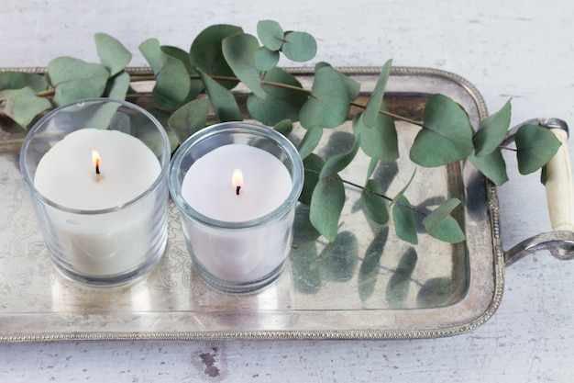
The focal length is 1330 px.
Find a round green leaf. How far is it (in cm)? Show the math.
Location: (442, 134)
Edge pixels: (432, 166), (453, 101)
Span in the image = √((453 − 432)² + (166 − 101)²) = 68 px
True span ≈ 3.8 cm
Distance = focal length × true span / span in the image = 1330 × 3.8 / 68 = 74.3 cm
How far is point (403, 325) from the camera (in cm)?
72.9
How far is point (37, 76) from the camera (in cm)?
78.8
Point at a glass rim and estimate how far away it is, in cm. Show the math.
Location: (107, 209)
Edge pixels: (21, 165), (168, 149)
Span in the image = √((168 − 21)² + (165 − 149)²) = 148 px
True span ≈ 7.8 cm
Distance = focal length × true span / span in the image = 1330 × 7.8 / 148 = 70.1 cm
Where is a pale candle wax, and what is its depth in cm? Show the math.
Location: (98, 195)
Edge pixels: (91, 129), (107, 274)
Span in the image = √((107 − 91)² + (274 − 129)²) = 146 px
True span ≈ 7.8 cm
Distance = focal length × true span / span in the image = 1330 × 7.8 / 146 = 71.1 cm
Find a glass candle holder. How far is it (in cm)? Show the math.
Location: (99, 188)
Edge pixels: (86, 100), (114, 284)
Span in the image = √((114 − 86)² + (284 − 100)²) = 186 px
True span ≈ 10.1 cm
Distance = focal length × true span / span in the image = 1330 × 10.1 / 186 = 72.2 cm
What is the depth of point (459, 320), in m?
0.728
